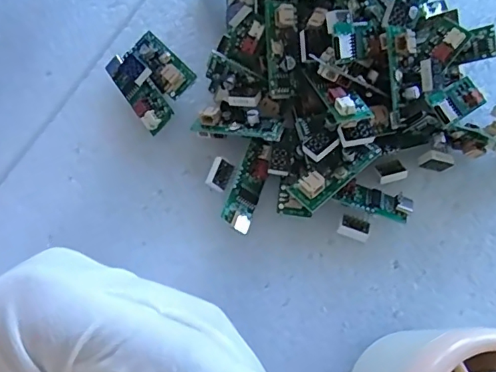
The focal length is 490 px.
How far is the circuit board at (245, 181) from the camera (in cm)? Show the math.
Edges: (262, 141), (232, 228)
Real size ≈ 3.7 cm
Apparent size = √((262 − 232)² + (228 − 141)²) = 92 px
Distance from the camera = focal length × real size ÷ apparent size = 490 × 3.7 ÷ 92 = 19.7 cm
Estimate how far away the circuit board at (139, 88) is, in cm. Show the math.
Edges: (115, 55), (164, 126)
Real size ≈ 3.6 cm
Apparent size = √((164 − 115)² + (126 − 55)²) = 86 px
Distance from the camera = focal length × real size ÷ apparent size = 490 × 3.6 ÷ 86 = 20.5 cm
